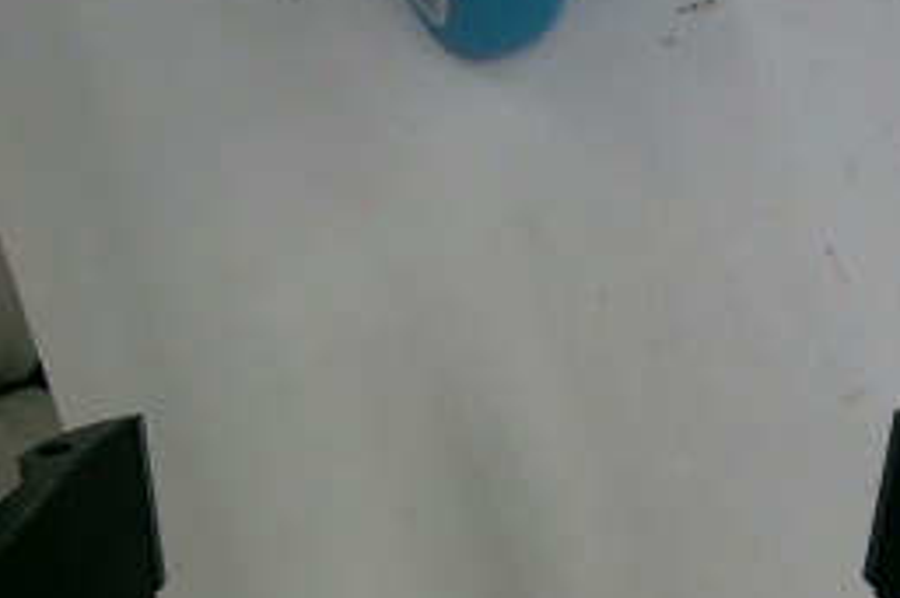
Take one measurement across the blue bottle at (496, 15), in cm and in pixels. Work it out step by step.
Real size ≈ 4.1 cm
Edges: (421, 15), (555, 15)
Size in pixels = 555 - 421 = 134 px
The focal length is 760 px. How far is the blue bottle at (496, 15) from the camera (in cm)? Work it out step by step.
Distance from the camera = focal length × real size / size in pixels = 760 × 4.1 / 134 = 23.3 cm
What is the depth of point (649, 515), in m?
0.223
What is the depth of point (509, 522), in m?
0.225
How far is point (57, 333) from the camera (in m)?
0.241
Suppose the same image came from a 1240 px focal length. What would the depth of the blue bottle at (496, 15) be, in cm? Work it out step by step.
Distance from the camera = focal length × real size / size in pixels = 1240 × 4.1 / 134 = 37.9 cm
